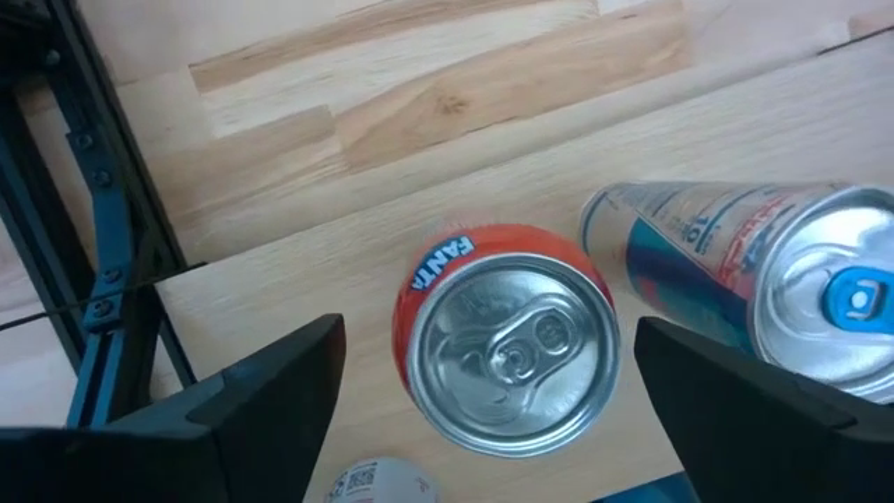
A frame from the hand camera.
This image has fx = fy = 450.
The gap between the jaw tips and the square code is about 16.0 centimeters.
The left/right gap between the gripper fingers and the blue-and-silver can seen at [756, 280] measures 6.2 centimeters right.
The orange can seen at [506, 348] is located 0.7 centimeters from the end effector's fingertips.
